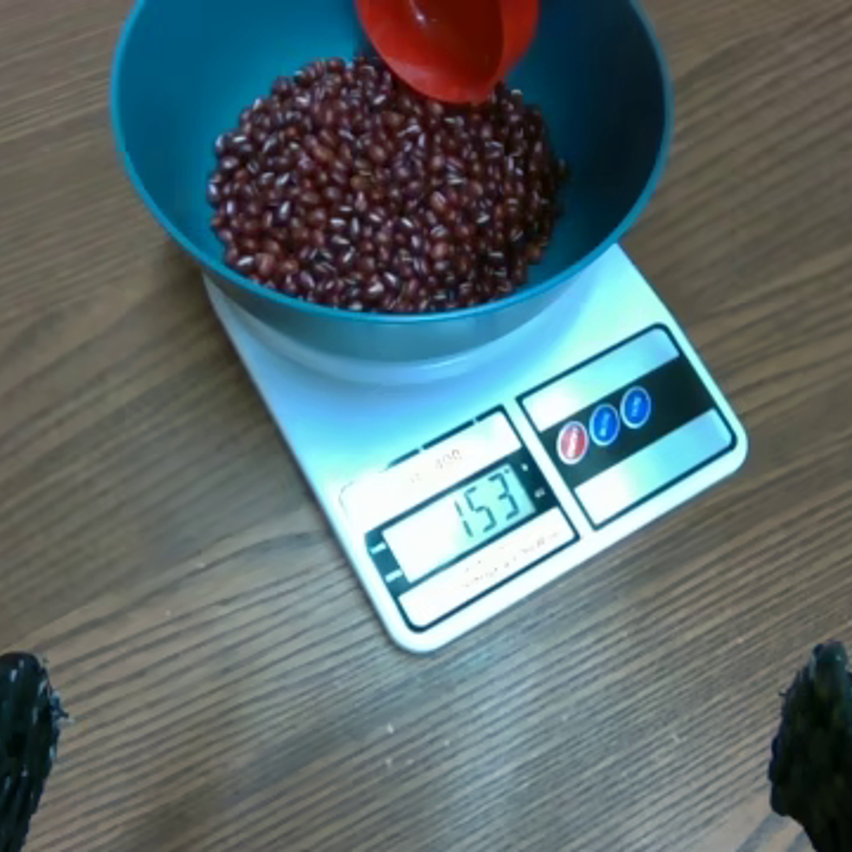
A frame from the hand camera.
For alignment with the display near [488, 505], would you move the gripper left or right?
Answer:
Pretty sure it's right.
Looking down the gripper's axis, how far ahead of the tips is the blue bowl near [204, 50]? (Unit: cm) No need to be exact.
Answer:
I'd say 22 centimeters.
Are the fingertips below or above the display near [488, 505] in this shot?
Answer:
The fingertips appear below the display near [488, 505] in the shot.
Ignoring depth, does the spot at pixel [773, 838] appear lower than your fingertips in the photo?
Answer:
Yes.
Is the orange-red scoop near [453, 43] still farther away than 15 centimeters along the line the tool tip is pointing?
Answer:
Yes
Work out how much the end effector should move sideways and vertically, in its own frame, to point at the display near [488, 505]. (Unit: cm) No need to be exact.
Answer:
The alignment correction needed for the display near [488, 505] in gripper coordinates is 2 centimeters right and 7 centimeters down.
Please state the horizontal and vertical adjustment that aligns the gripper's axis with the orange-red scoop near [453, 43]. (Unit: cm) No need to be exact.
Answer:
The sideways and vertical offset from the gripper's axis to the orange-red scoop near [453, 43] is 1 centimeter right and 8 centimeters up.
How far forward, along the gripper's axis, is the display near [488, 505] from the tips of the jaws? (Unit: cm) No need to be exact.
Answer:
Something like 16 centimeters.
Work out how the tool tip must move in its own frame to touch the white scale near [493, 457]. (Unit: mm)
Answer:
In the end effector's frame, the offset from the fingertips to the white scale near [493, 457] is 22 millimeters right, 57 millimeters down and 170 millimeters forward.
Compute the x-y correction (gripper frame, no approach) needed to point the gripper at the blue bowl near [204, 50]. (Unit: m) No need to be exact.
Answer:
The in-plane displacement from the gripper axis to the blue bowl near [204, 50] amounts to 0.08 meters left and 0.07 meters up.
